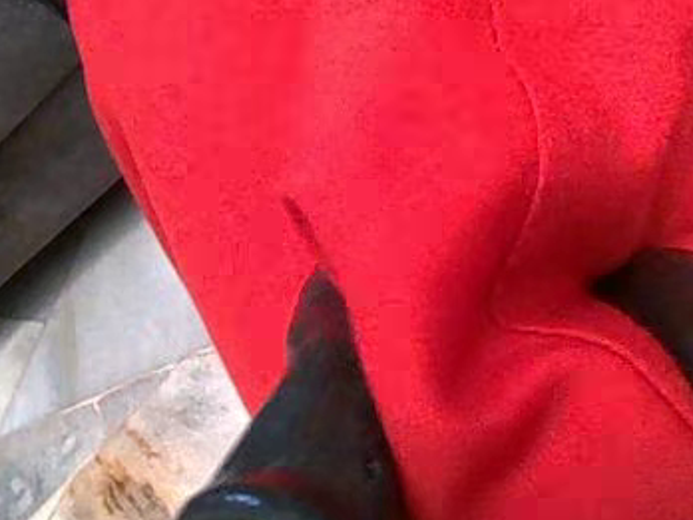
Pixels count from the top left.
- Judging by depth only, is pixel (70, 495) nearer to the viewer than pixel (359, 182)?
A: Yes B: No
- B
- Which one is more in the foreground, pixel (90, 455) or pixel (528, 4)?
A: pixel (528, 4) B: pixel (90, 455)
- A
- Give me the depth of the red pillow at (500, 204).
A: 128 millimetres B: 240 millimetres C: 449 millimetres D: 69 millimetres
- D
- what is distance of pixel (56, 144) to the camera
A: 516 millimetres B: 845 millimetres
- B
